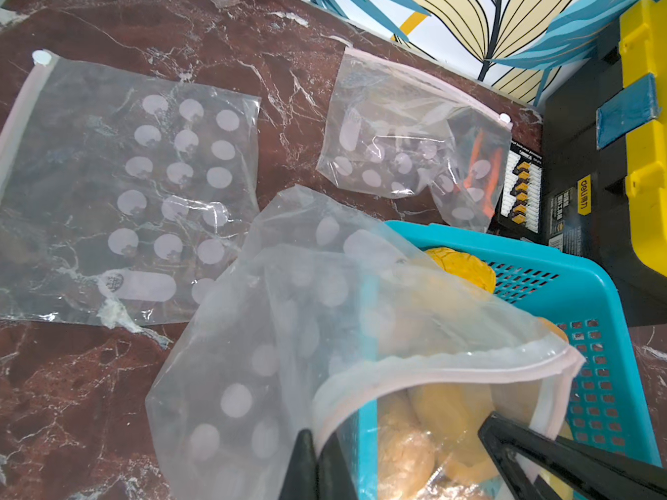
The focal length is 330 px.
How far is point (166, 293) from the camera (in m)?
0.308
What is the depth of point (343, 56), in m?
0.465
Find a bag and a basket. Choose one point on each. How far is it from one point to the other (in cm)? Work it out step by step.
Bag: at (114, 212), depth ≈ 31.7 cm
Basket: at (555, 285), depth ≈ 33.5 cm
Gap across the image ≈ 43.9 cm
Depth gap = 33.5 − 31.7 = 1.8 cm
Distance = √(gap across the image² + depth gap²) = √(43.9² + 1.8²) = 43.9 cm
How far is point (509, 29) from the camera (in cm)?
49.1
